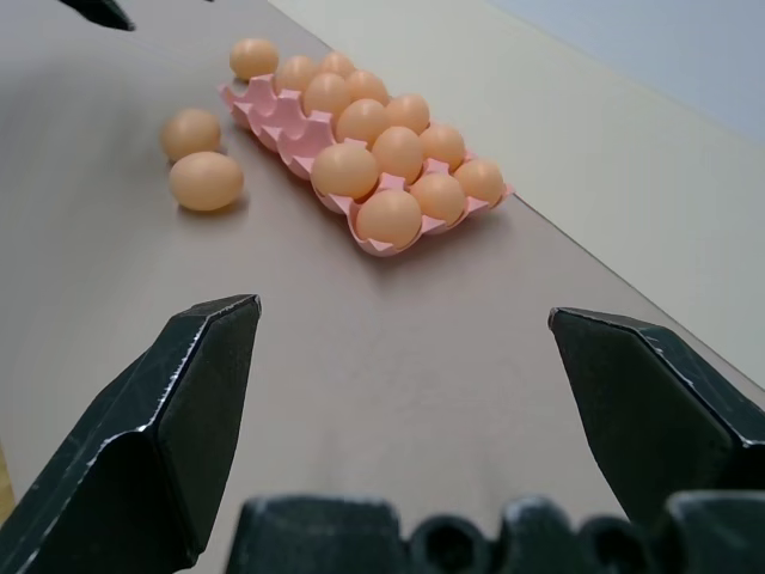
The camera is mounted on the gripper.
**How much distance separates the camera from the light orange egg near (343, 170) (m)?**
0.305 meters.

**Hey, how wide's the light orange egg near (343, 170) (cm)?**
4.4 centimeters.

